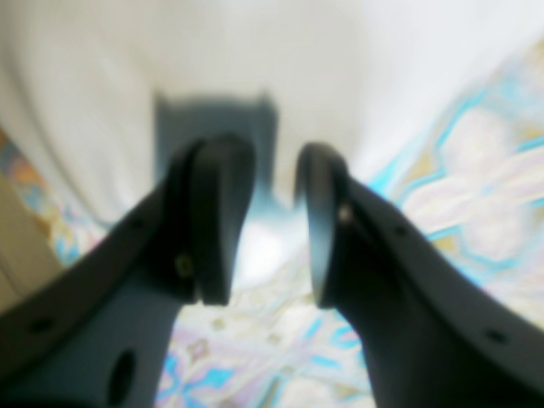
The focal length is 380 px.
Q1. Tell me how far into the scene the surface at [239, 345] sits, measured from the camera. Measure in cm. Reply in plain English.
A1. Its depth is about 22.1 cm.

Q2. does the surface at [247, 239] exceed 10 cm in distance from the camera
Answer yes or no.
A2. Yes

Q3. How far is the surface at [108, 169] from where the picture was taken in cm? Reply in plain English.
A3. The camera is 18.6 cm from the surface at [108, 169].

Q4. Say the depth of the surface at [325, 58]. Measure in cm. Reply in plain English.
A4. Somewhere near 17.1 cm.

Q5. What's the distance to the surface at [236, 358] from the camera position in cm? Reply in plain English.
A5. That's 22.4 cm.

Q6. What's the spatial distance between the surface at [328, 335] and the surface at [325, 58] in cm? Reply in plain English.
A6. About 14.8 cm.

Q7. How far back from the lens is the surface at [328, 335] in cm? Reply in plain English.
A7. The surface at [328, 335] sits about 22.0 cm away.

